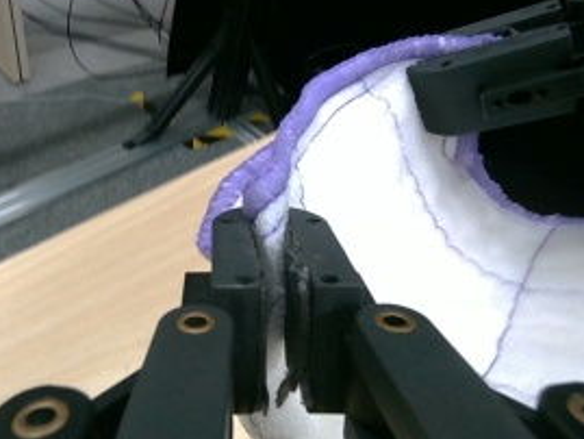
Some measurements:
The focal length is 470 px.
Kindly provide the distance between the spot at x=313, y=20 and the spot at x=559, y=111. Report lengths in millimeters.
1183 mm.

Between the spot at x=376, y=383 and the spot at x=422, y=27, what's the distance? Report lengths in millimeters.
1088 mm.

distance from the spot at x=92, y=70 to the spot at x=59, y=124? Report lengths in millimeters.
310 mm.

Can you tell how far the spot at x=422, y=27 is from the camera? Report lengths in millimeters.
1030 mm.

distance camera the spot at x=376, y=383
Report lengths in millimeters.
63 mm.

